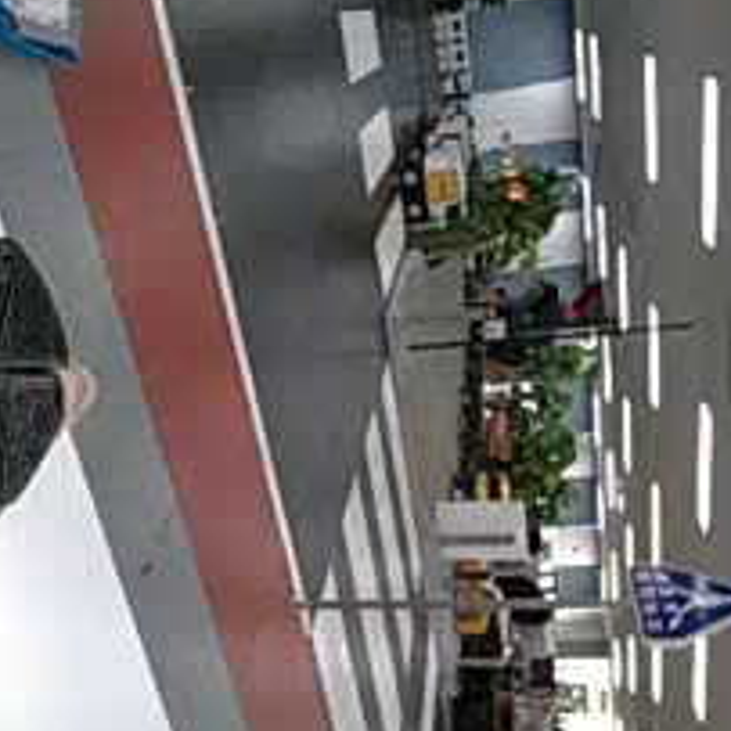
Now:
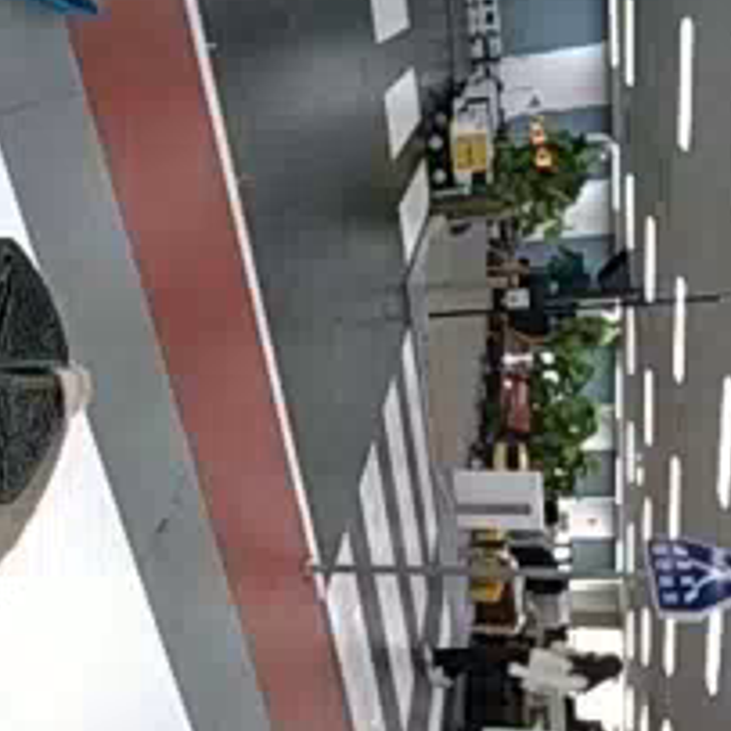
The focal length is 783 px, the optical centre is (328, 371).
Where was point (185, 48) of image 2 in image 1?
[162, 91]
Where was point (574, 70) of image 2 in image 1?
[544, 105]
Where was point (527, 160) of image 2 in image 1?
[500, 193]
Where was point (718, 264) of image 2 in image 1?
[689, 292]
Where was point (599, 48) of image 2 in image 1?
[567, 84]
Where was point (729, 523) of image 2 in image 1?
[710, 549]
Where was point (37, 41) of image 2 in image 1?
[19, 89]
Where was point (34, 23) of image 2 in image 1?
[18, 69]
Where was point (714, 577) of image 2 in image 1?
[697, 603]
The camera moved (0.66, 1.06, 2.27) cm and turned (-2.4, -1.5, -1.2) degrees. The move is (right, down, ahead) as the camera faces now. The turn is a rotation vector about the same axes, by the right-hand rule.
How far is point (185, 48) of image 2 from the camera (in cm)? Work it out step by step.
Same point in image 1: (162, 91)
Lens distortion: small
Without the rotation = (162, 91) rotated by (2.4, 1.5, 1.2) degrees = (187, 52)
Disparity in y = 52 - 48 = 4 px, too small to triangulate
Estimated depth ≈ 280.1 cm
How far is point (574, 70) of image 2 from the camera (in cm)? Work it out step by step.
Same point in image 1: (544, 105)
Lens distortion: small
Without the rotation = (544, 105) rotated by (2.4, 1.5, 1.2) degrees = (576, 71)
Disparity in x = 576 - 574 = 2 px, too small to triangulate
Estimated depth ≈ 1428.3 cm
